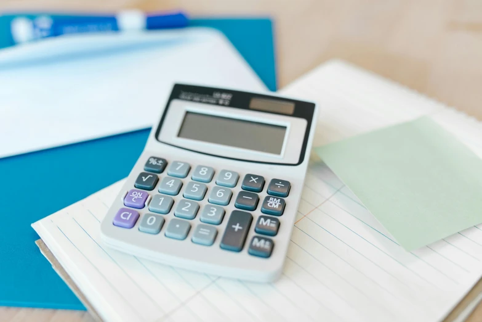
How much is the distance from the black trim on calculator at 236,103 to the black function key at 236,231? (Unit: centimeters) A rough figure will do. -> 10 cm
How much is the distance from the calculator keypad at 208,210 to the blue pen at 91,24? (Unit: centimeters) A rough figure will do. -> 24 cm
How much is the distance from the point at 234,174 to the point at 66,107? (Unit: centimeters) A rough figure will do. -> 16 cm
How much is the distance from the calculator at 217,184 to the point at 350,152? (Unit: centimeters) A rough figure will do. -> 9 cm
Guess how far the black function key at 236,231 is from the lens. (Unit: centimeters) A rough figure will do. -> 38 cm
How far is the calculator at 217,184 from where the picture was taken? (Unit: centimeters) A rough figure will do. -> 40 cm
Need depth of the point at 351,159 from the camera. (Unit: centimeters) A rough figure will do. -> 43 cm
Give me the depth of the black trim on calculator at 236,103. (Unit: centimeters) A rough figure will do. -> 44 cm
